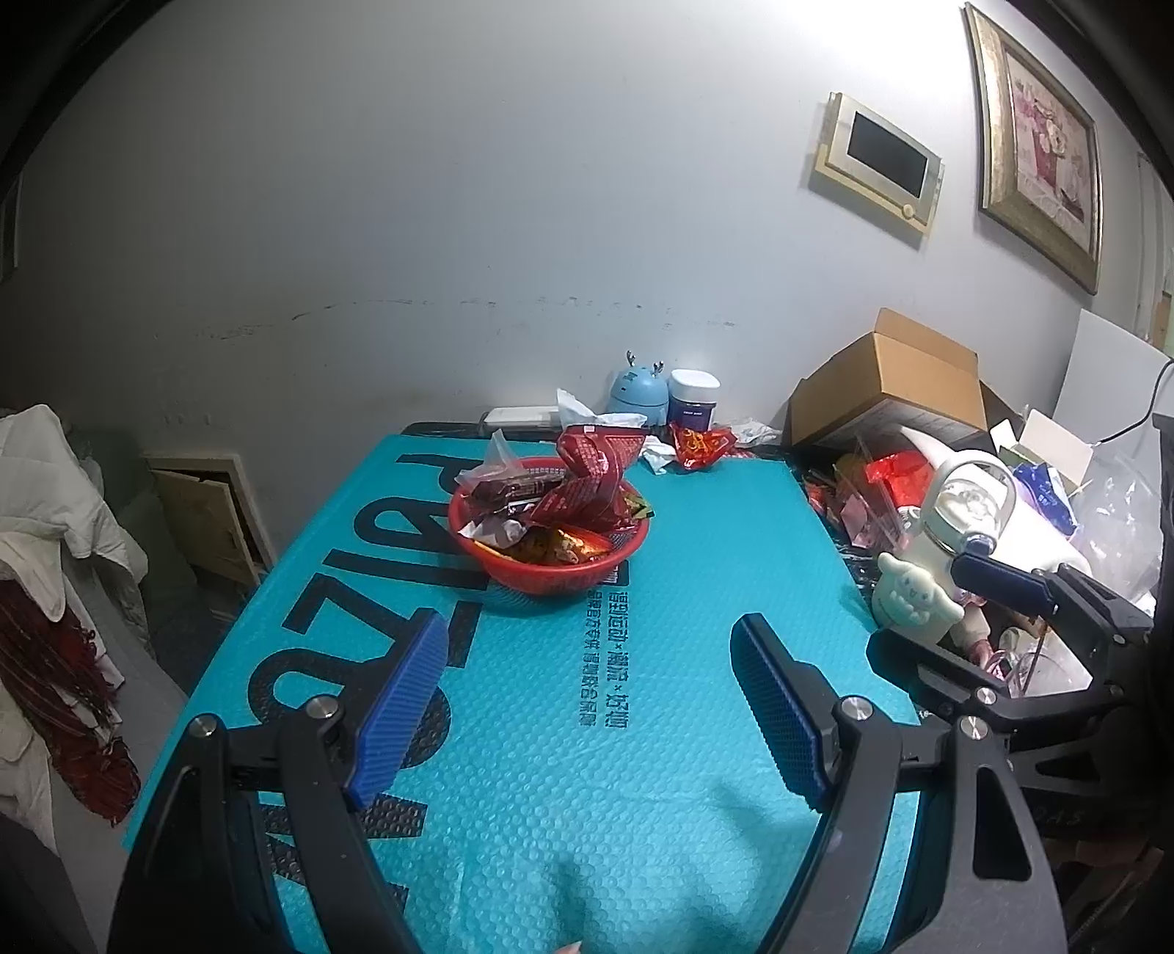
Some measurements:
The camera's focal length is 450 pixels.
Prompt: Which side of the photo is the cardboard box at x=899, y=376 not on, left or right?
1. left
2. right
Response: 1.

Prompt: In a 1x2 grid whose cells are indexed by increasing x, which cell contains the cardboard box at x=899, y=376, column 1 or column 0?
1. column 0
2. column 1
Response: 2.

